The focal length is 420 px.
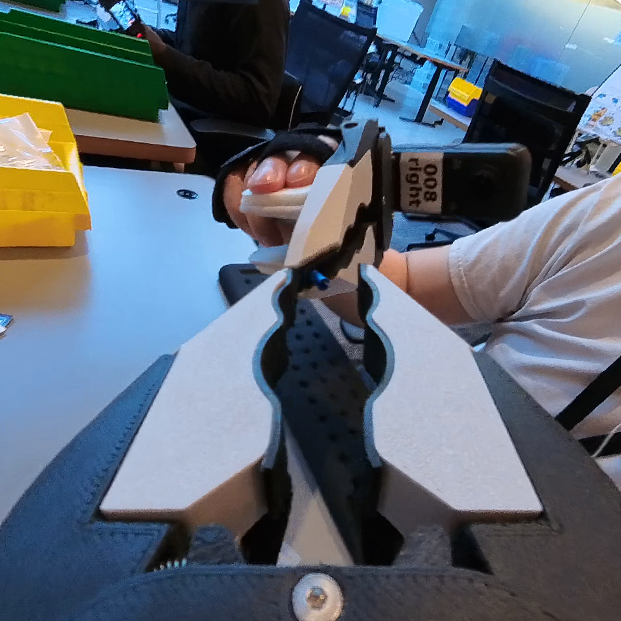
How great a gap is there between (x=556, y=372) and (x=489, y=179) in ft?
0.72

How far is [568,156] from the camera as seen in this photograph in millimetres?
2081

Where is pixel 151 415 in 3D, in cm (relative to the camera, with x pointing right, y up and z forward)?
(-3.0, -2.0, 8.2)

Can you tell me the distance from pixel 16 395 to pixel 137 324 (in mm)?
126

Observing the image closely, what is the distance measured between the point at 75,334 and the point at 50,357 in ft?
0.11

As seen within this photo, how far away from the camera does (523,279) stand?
403 millimetres

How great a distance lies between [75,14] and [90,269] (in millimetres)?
1289

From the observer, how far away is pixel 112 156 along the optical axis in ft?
2.61

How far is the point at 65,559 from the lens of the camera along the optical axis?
0.197 feet

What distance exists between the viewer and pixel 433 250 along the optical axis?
48.2cm

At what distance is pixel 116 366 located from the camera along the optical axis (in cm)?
40.7

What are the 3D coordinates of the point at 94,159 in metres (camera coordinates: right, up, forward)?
(-0.385, 0.273, 0.776)

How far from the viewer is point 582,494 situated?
6.4 centimetres

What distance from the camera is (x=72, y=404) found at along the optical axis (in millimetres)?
366

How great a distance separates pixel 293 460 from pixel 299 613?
1.125 feet

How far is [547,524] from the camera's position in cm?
6.0

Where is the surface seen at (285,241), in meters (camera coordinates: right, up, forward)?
(-0.014, 0.043, 0.263)
